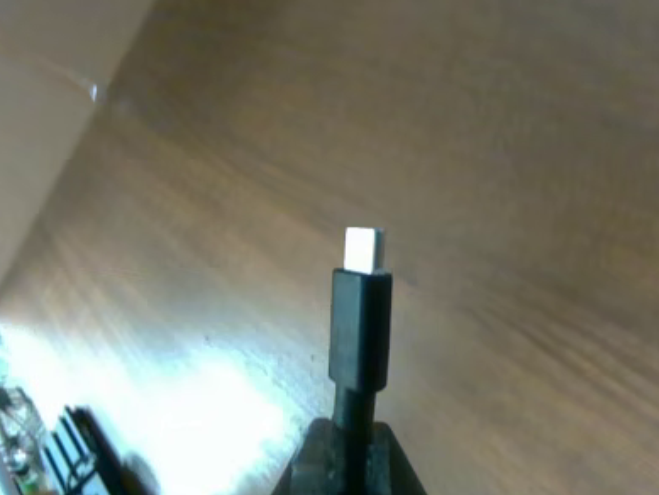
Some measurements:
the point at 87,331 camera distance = 68.8 centimeters.
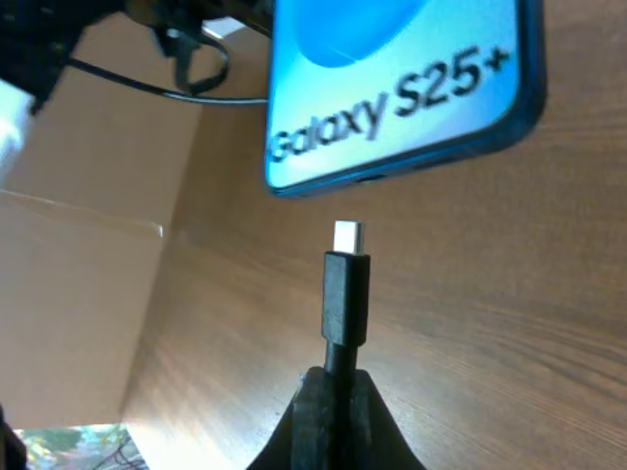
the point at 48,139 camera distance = 75.5 centimeters.
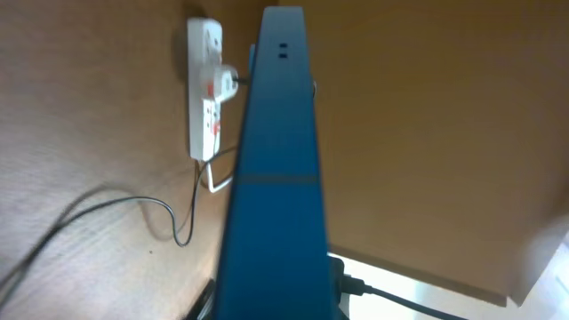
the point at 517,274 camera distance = 77.8 centimeters.
